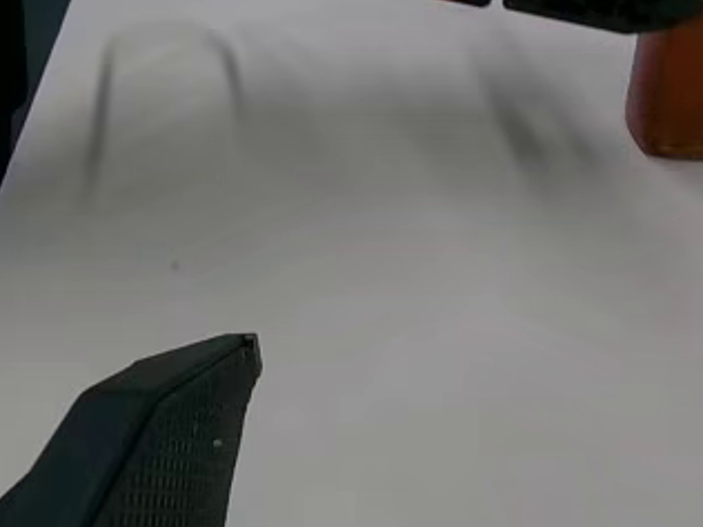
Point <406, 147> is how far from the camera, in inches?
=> 13.8 in
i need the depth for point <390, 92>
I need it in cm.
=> 38.5 cm
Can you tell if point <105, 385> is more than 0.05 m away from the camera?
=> yes
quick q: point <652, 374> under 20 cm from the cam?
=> no
